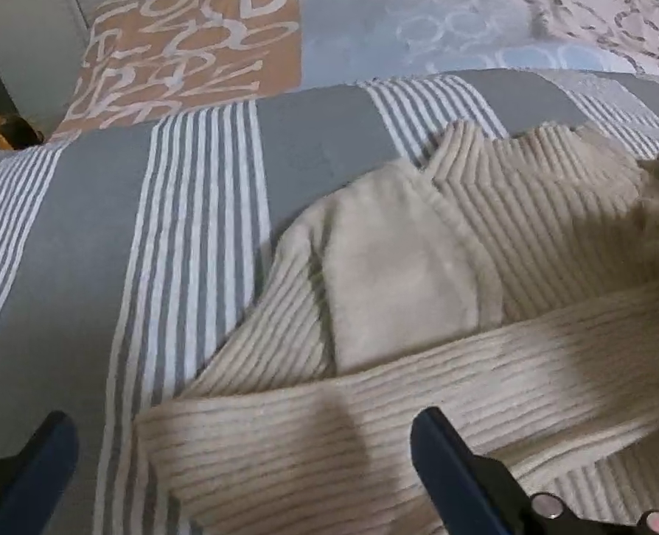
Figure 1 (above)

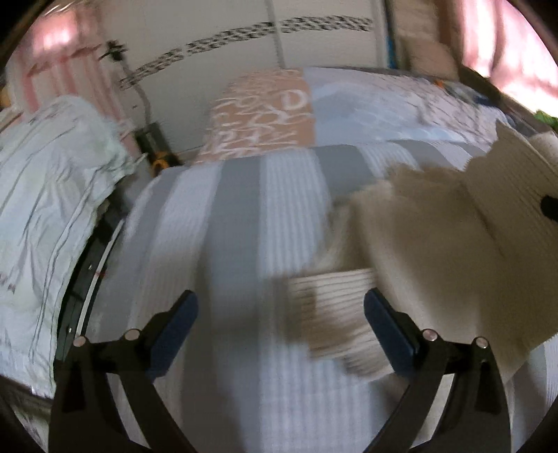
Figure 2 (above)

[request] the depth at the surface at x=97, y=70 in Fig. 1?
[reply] 94.7 centimetres
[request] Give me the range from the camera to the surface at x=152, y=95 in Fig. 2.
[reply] 176.8 centimetres
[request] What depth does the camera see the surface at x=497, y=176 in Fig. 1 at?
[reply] 25.5 centimetres
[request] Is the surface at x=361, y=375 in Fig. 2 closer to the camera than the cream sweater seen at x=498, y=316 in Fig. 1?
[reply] yes
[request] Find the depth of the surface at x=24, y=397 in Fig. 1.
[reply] 18.8 centimetres
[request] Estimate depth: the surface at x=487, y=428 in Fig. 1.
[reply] 16.6 centimetres
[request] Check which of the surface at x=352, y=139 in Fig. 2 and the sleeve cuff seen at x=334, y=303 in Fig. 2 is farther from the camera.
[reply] the surface at x=352, y=139 in Fig. 2
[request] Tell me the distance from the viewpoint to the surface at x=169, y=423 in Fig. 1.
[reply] 15.4 centimetres
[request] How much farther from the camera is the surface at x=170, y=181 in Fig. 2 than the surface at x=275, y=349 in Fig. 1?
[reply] 19.9 centimetres
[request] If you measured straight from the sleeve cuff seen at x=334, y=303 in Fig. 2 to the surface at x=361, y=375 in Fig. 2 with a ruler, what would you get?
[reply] 7.2 centimetres
